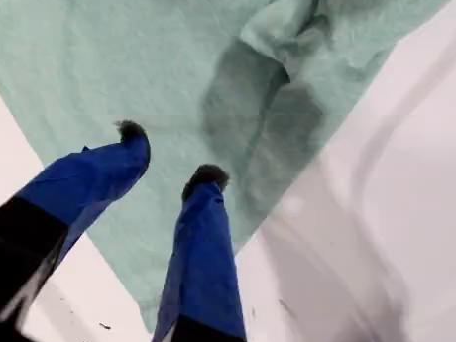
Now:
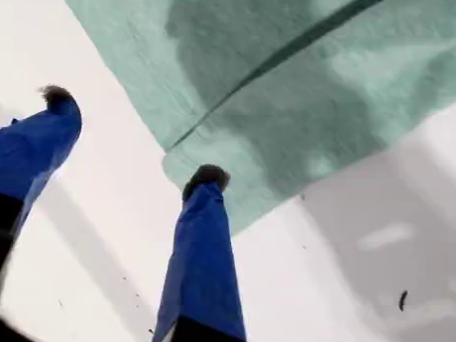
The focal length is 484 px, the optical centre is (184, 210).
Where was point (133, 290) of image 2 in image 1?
[67, 306]
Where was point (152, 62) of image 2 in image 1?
[72, 128]
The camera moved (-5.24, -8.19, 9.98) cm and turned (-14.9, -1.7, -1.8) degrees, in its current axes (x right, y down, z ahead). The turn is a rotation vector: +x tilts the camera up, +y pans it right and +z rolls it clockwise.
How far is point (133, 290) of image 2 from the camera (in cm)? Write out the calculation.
In image 1: (67, 306)
Lens distortion: small
Without the rotation = (67, 306) rotated by (14.9, 1.7, 1.8) degrees = (83, 175)
Disparity in y = 175 - 290 = -115 px
Pixels from centre = 175 - 210 = -35 px
Depth = (focal length * move down - pixels from centre * move ahead) / disparity = (484 * (-8.19) - (-35) * 9.98) / (-115) = (-3963.96 - (-349.3)) / (-115) = -3614.66 / (-115) = 31.4 cm
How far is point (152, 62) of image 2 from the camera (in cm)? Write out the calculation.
In image 1: (72, 128)
Lens distortion: small
Without the rotation = (72, 128) rotated by (14.9, 1.7, 1.8) degrees = (83, -13)
Disparity in y = -13 - 62 = -75 px
Pixels from centre = -13 - 210 = -223 px
Depth = (focal length * move down - pixels from centre * move ahead) / disparity = (484 * (-8.19) - (-223) * 9.98) / (-75) = (-3963.96 - (-2225.54)) / (-75) = -1738.42 / (-75) = 23.2 cm
